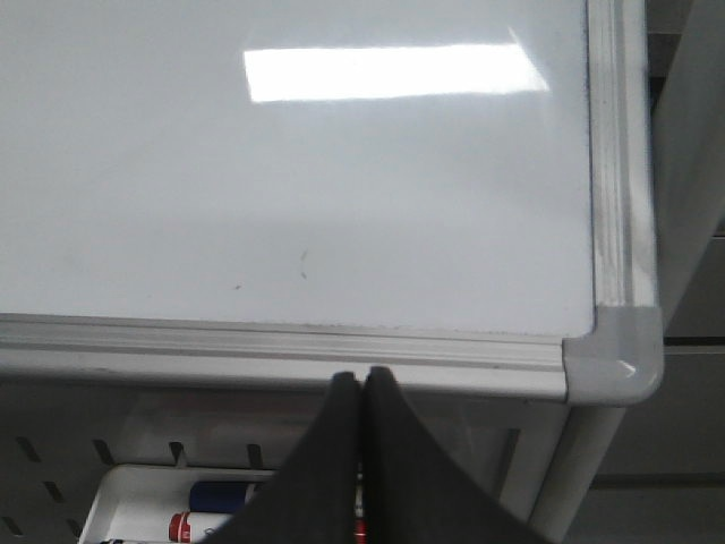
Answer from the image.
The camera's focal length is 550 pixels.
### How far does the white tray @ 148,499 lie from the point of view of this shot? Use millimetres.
302

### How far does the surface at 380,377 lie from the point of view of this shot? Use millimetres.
109

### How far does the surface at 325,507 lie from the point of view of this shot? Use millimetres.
68

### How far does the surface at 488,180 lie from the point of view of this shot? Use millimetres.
196

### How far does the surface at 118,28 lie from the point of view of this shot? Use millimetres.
204

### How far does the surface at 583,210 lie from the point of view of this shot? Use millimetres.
194

